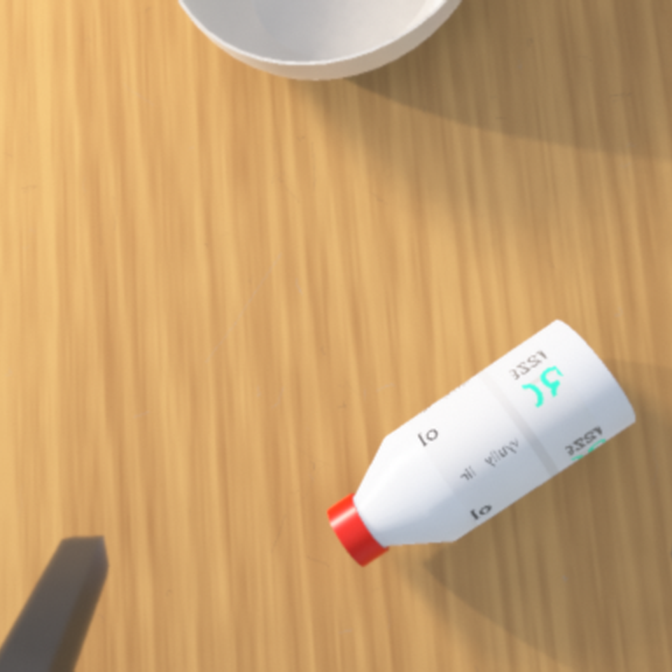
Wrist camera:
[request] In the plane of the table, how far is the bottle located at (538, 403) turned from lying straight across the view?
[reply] 34°
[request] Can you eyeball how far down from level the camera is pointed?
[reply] 77°
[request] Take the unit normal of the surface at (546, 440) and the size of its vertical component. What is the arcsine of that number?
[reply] 64°
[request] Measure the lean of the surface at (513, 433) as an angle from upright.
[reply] 85°
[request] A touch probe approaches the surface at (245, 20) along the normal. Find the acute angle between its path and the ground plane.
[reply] 50°
